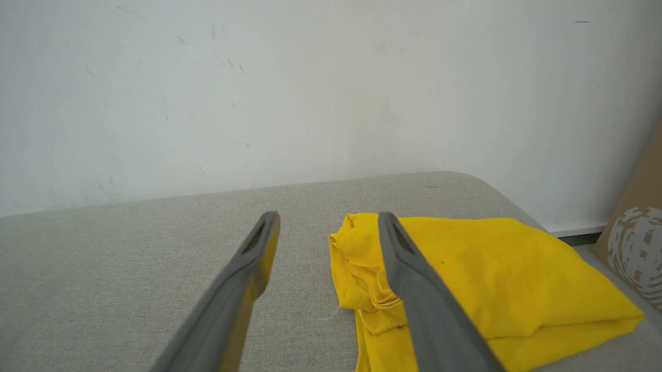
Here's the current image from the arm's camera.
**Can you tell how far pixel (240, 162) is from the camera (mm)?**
About 591 millimetres from the camera.

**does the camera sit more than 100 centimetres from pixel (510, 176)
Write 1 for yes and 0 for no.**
0

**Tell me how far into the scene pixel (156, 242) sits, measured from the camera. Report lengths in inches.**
Roughly 13 inches.

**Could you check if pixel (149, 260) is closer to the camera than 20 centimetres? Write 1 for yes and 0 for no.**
0

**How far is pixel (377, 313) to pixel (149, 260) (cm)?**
roughly 27 centimetres

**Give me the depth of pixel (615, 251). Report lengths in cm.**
Close to 61 centimetres.

